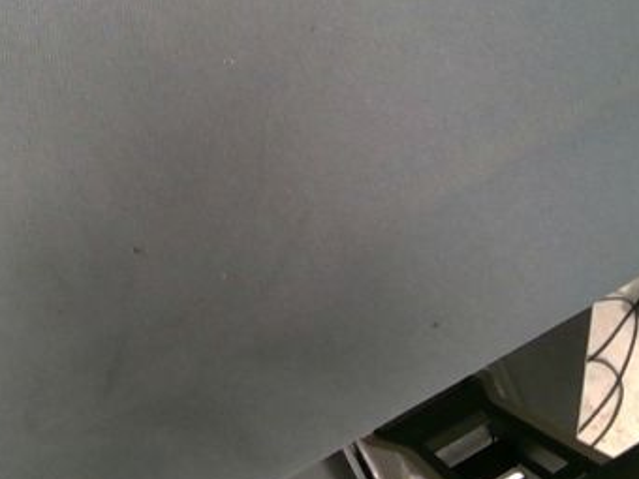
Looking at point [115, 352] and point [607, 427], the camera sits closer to point [115, 352].
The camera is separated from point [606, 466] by 550 mm.
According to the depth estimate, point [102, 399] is 211 mm from the camera.
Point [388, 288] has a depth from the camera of 231 mm.
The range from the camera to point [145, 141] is 194 mm.
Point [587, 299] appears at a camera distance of 257 mm.
